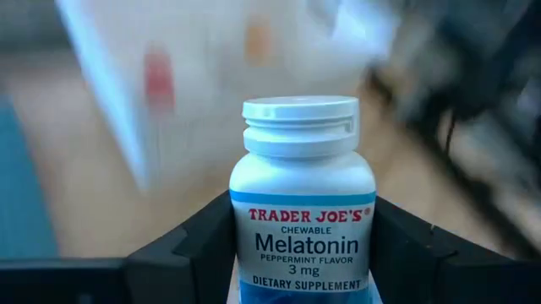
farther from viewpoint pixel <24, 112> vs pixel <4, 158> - pixel <24, 112>
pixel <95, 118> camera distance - 389 mm
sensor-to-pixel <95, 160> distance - 364 mm
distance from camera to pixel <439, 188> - 574 mm
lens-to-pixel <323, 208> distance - 81 mm
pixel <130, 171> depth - 374 mm
